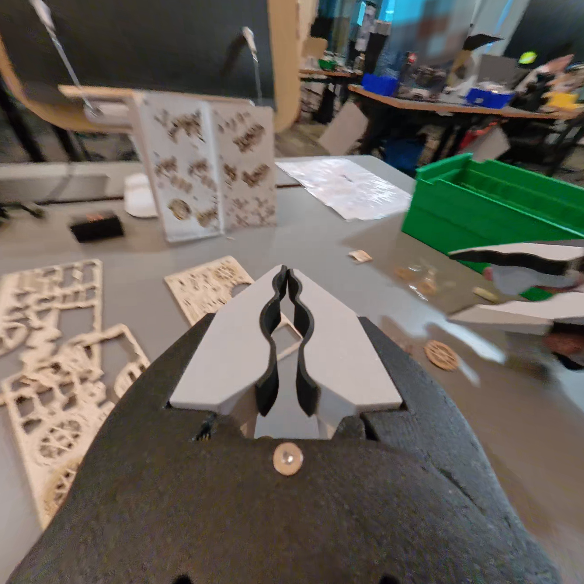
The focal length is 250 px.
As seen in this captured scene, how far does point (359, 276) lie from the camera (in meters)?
0.34

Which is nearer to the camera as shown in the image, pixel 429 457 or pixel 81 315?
pixel 429 457

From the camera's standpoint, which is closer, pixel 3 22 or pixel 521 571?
pixel 521 571

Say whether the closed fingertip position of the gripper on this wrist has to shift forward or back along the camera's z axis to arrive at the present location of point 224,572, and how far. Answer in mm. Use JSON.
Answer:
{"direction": "back", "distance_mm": 115}

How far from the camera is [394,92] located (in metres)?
1.97

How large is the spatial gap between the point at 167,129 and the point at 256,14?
0.19m

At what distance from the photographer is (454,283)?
35.4 cm

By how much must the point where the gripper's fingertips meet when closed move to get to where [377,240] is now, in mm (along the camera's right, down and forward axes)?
(146, -73, 263)

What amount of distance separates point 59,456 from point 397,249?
1.466 ft

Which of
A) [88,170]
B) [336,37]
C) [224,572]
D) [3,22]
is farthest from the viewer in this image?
[336,37]

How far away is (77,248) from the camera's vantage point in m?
0.32

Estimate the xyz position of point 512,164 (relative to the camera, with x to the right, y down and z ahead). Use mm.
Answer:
(2424, -1396, 2688)

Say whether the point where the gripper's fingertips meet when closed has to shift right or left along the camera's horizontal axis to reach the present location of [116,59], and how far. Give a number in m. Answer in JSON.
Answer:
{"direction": "left", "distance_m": 0.198}

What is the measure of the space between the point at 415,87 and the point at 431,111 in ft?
0.79

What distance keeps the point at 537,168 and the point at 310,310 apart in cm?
412.0

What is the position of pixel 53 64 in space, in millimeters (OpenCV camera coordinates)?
(-253, -242, 260)

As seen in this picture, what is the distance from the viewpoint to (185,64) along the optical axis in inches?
11.83

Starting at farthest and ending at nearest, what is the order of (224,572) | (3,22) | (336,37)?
(336,37) > (3,22) > (224,572)

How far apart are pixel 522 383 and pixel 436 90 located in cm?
256.3

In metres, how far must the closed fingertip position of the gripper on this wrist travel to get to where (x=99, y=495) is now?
0.12

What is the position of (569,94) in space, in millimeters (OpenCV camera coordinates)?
(2959, -2108, 2615)

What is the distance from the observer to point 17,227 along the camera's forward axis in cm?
34.0

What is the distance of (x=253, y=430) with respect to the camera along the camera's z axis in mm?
186

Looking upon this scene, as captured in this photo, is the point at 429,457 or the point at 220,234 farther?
the point at 220,234

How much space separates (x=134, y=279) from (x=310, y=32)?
14.705 feet

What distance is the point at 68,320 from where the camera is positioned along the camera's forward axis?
24.8cm

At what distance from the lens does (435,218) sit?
0.39 meters
